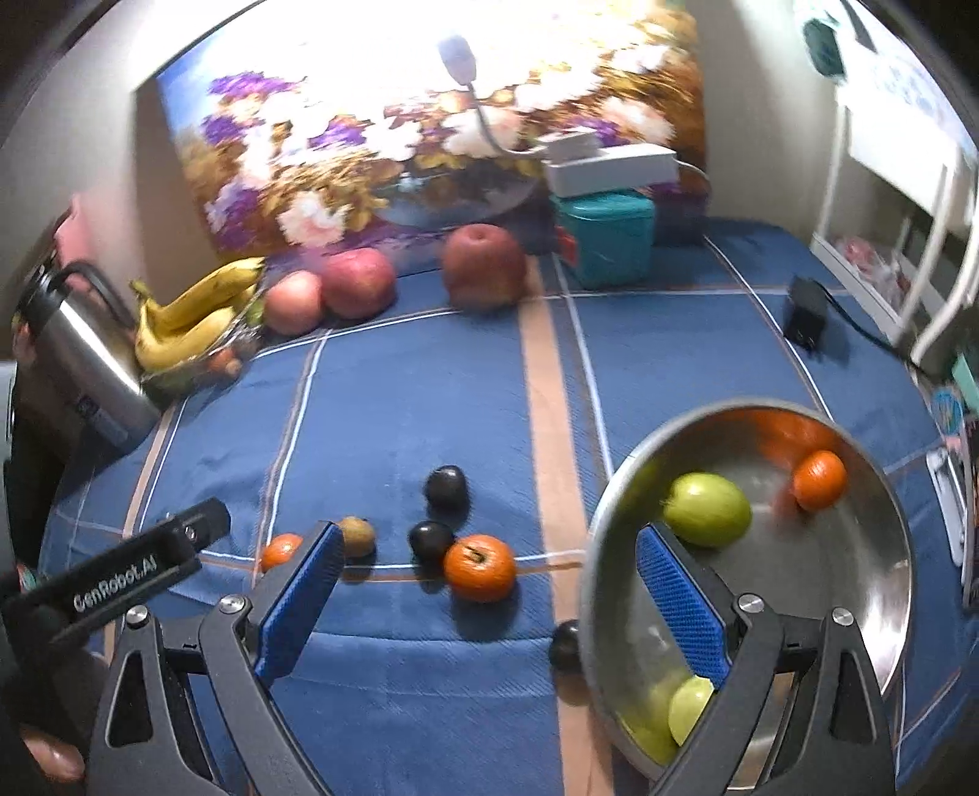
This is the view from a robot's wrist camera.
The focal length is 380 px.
[request] Width of the small orange at (481, 565) greater than 0.018 m? Write 1 for yes and 0 for no.
[reply] 1
[request] Find the depth of the small orange at (481, 565).
[reply] Seen from the camera, the small orange at (481, 565) lies at a depth of 0.177 m.
[request] Distance of the shiny steel bowl from the lens?
[reply] The shiny steel bowl lies at roughly 0.201 m from the camera.
